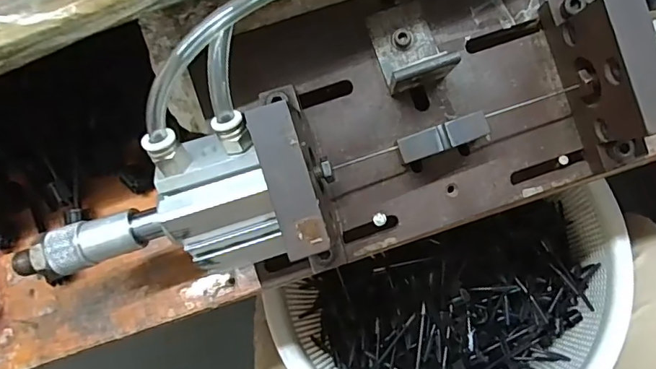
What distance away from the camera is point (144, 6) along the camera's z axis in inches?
8.54

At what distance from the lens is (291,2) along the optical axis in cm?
30.1

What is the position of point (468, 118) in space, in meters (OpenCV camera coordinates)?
(0.077, -0.036, 0.251)

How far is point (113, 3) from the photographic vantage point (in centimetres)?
21.5

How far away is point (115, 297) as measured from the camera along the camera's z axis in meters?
0.328

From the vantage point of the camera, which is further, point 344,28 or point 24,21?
point 344,28

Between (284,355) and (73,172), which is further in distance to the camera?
(284,355)

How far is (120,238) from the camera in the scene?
260mm

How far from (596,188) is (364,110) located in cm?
31.2

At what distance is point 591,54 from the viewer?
9.10 inches

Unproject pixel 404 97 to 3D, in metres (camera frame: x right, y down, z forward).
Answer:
(0.047, -0.053, 0.283)

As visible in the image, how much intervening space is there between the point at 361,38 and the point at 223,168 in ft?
0.384

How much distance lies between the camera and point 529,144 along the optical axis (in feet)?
0.910

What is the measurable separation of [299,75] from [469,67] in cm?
10.2

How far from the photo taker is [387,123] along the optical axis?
28.4cm

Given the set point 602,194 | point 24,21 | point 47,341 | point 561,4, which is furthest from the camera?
point 602,194

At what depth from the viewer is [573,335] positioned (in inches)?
18.73

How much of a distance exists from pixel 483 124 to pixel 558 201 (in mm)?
338

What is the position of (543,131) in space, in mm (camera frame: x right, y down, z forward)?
(132, -33, 276)

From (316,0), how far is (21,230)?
23.9cm

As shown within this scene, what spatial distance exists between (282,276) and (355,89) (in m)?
0.117

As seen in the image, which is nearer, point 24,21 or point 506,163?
point 24,21

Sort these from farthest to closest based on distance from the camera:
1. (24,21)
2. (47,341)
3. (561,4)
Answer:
(47,341)
(561,4)
(24,21)
